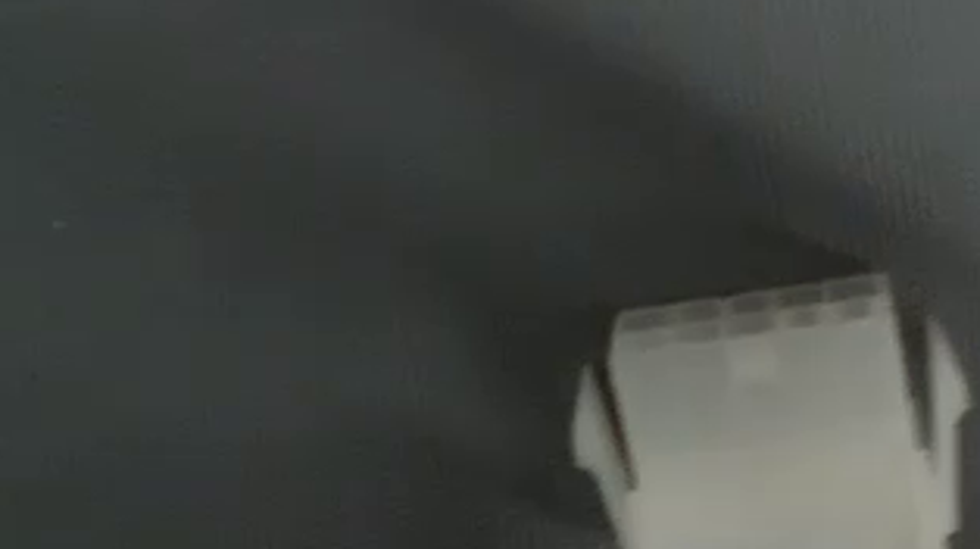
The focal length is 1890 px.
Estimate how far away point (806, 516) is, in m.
0.153
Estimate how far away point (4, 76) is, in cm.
15.3
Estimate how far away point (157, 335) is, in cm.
16.0
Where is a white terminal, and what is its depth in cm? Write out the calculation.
Pixel: (778, 450)
Opposite edges: (593, 483), (960, 426)
Size in the image = √((960 - 593)² + (483 - 426)²) = 371 px
Physical size ≈ 3.1 cm
Distance = focal length · physical size / size in the image = 1890 · 3.1 / 371 = 15.8 cm
